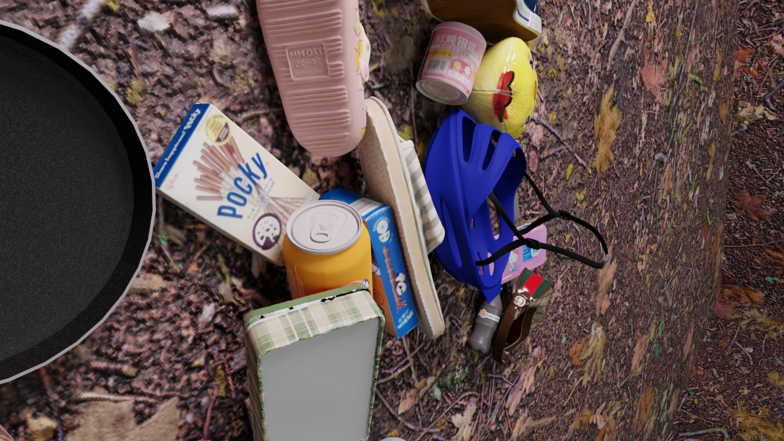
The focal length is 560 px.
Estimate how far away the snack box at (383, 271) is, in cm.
59.4
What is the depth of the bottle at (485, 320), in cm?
88.4
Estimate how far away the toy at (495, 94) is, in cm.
75.0
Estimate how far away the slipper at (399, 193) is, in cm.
59.4
